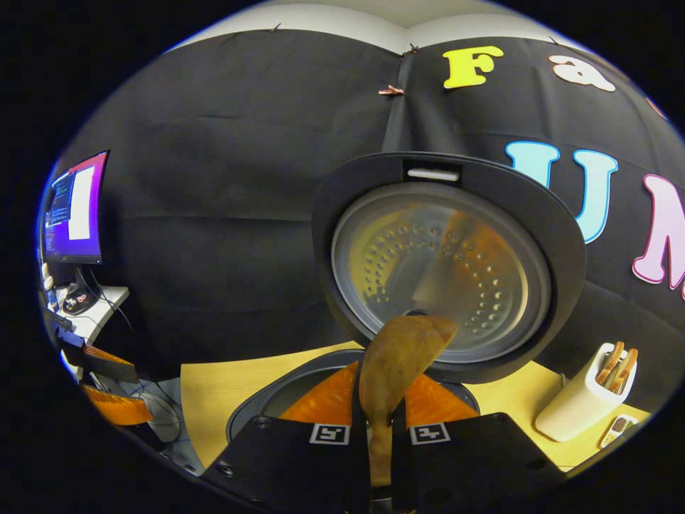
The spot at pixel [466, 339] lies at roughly 6.6 inches from the camera.
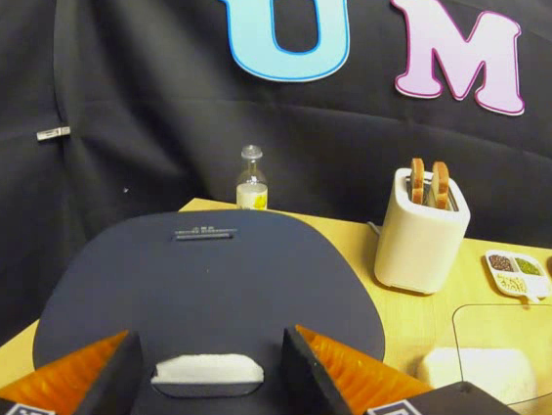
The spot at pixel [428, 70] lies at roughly 23.2 inches from the camera.
